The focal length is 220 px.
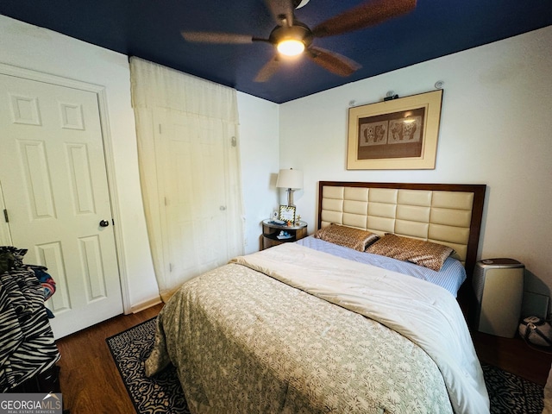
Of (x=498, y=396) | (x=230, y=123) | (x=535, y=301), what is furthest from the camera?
(x=230, y=123)

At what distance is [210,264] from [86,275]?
4.00ft

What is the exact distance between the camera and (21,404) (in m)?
1.08

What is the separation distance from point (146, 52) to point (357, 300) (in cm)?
266

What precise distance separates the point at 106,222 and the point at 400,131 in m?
3.08

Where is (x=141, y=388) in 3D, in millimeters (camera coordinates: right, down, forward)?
(-900, 1219, 1504)

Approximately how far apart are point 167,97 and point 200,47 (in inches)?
25.7

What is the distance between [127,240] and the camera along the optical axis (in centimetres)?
222

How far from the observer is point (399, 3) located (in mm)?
1183

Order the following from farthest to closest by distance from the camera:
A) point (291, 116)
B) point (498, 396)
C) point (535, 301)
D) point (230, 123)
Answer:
1. point (291, 116)
2. point (230, 123)
3. point (535, 301)
4. point (498, 396)

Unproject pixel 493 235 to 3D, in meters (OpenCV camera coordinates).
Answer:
(1.95, 0.25, 2.01)

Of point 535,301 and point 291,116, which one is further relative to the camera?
point 291,116

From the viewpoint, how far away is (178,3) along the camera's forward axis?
146 cm

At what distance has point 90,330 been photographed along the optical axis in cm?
207

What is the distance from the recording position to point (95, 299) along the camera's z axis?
211 cm

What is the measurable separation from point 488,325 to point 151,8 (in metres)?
3.57

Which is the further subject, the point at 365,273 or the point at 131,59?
the point at 131,59

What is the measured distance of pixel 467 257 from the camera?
2.10m

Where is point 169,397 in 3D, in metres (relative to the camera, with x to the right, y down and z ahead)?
(-0.69, 1.23, 1.45)

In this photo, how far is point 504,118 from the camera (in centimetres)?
189

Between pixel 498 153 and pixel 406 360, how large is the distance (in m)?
2.03

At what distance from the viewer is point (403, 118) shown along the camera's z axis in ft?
7.75

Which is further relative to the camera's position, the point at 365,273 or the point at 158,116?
the point at 158,116
